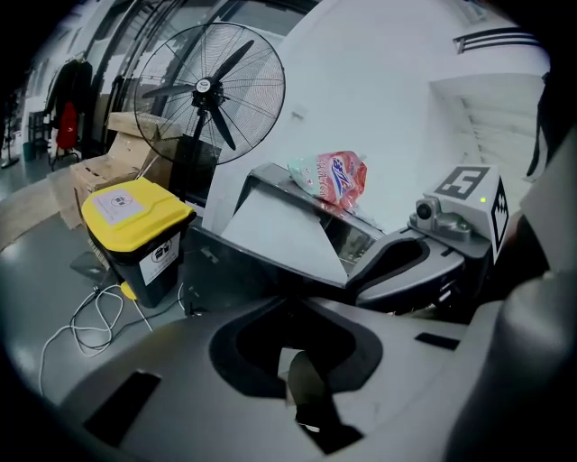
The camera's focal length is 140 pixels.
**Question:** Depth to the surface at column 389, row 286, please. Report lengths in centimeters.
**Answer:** Estimated at 9.0 centimeters.

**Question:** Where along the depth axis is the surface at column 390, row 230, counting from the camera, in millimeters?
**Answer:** 1348 millimeters from the camera.

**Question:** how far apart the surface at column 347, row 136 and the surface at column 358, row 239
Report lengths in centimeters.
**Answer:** I get 91.7 centimeters.

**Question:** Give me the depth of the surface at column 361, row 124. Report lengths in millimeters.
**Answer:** Close to 799 millimeters.

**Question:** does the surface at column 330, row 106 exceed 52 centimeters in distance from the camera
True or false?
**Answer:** true

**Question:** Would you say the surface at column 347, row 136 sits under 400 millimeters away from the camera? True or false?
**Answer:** false

